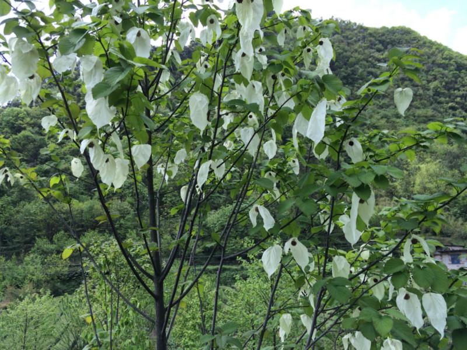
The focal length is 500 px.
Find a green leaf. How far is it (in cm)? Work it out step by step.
Location: (439, 279)
Endpoints: (434, 263), (442, 292)
Apparent size = √((442 - 434)² + (292 - 263)²) = 30 px
Actual size ≈ 8.4 cm
Distance = focal length · actual size / apparent size = 500 · 8.4 / 30 = 140.0 cm
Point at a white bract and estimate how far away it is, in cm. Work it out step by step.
Location: (351, 221)
Endpoints: (350, 243), (354, 192)
Apparent size = √((354 - 350)² + (243 - 192)²) = 51 px
Actual size ≈ 15.1 cm
Distance = focal length · actual size / apparent size = 500 · 15.1 / 51 = 148.0 cm
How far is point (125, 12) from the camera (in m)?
1.42
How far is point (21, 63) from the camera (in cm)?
126.0
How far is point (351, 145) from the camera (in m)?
1.61
